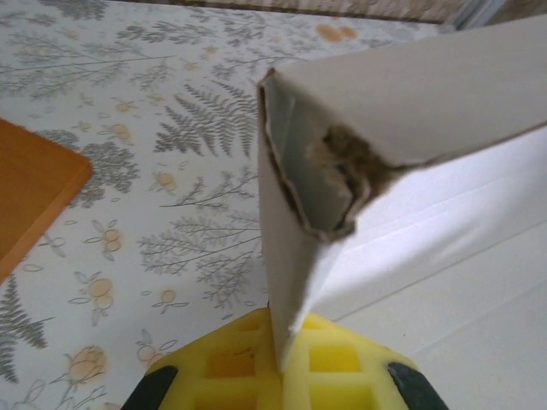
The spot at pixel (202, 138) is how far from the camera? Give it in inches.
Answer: 11.8
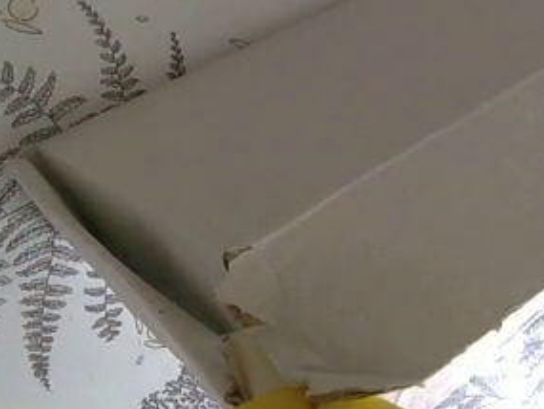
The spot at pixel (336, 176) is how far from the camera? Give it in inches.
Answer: 4.8
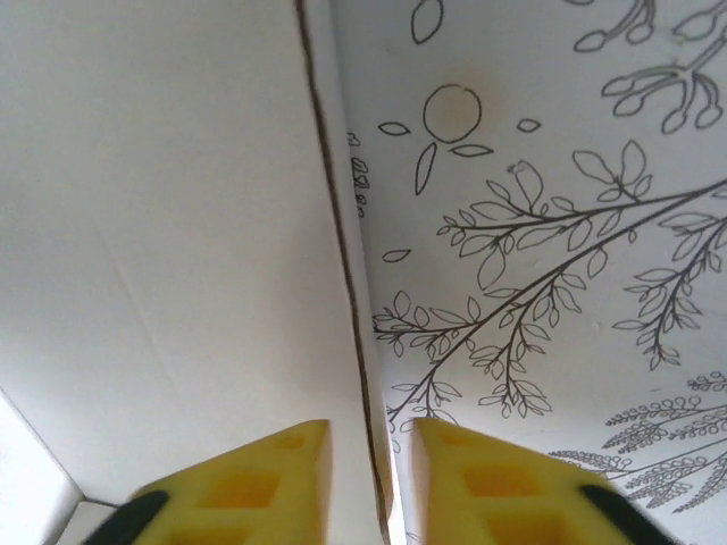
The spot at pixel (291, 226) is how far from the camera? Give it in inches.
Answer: 3.4
